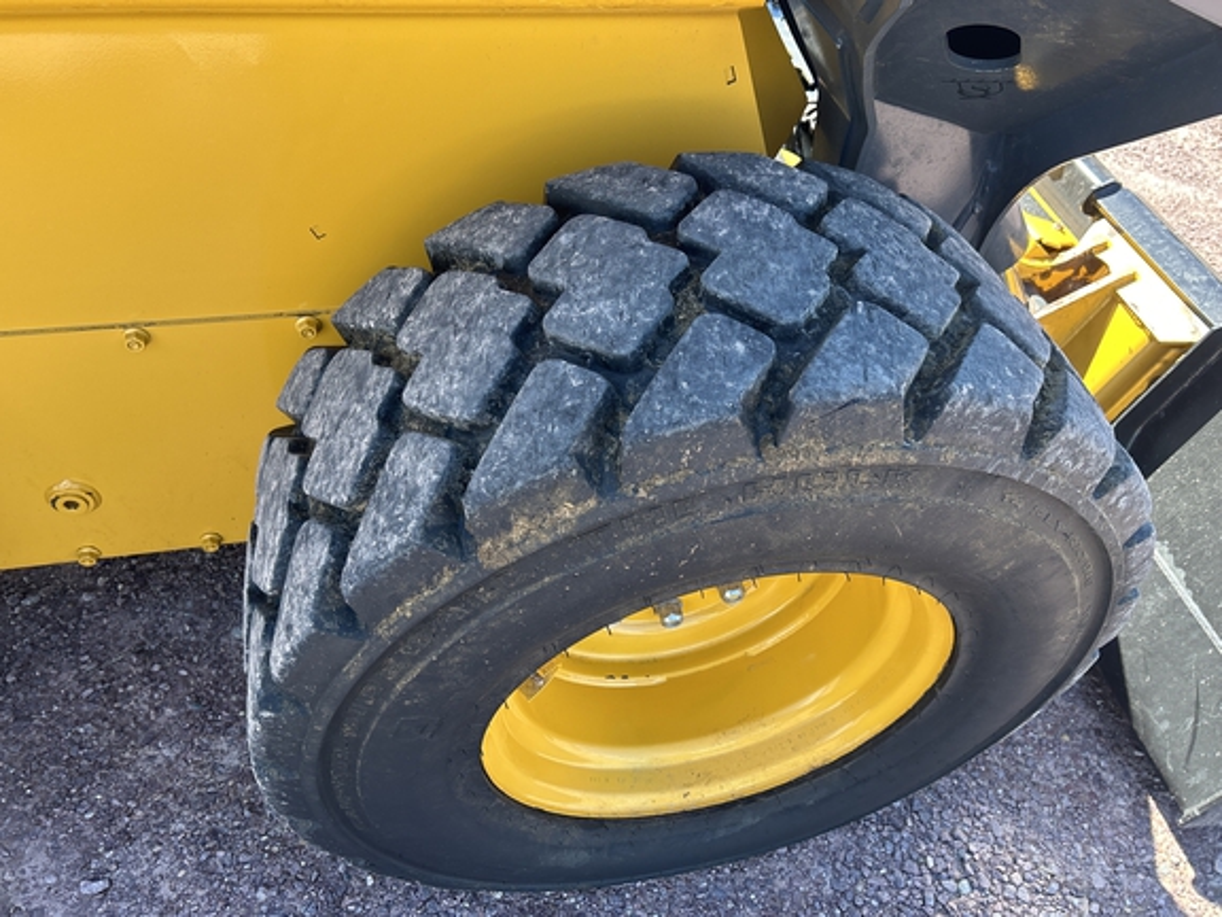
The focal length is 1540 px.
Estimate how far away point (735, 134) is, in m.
1.817
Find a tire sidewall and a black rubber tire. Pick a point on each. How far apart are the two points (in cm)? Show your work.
Tire sidewall: pixel (654, 559), depth ≈ 167.5 cm
Black rubber tire: pixel (654, 491), depth ≈ 158.9 cm
Gap in the image plane ≈ 7.6 cm
Depth gap = 167.5 - 158.9 = 8.6 cm
Distance = √(gap in the image plane² + depth gap²) = √(7.6² + 8.6²) = 11.5 cm
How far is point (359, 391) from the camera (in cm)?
171.5
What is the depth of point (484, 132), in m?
1.744
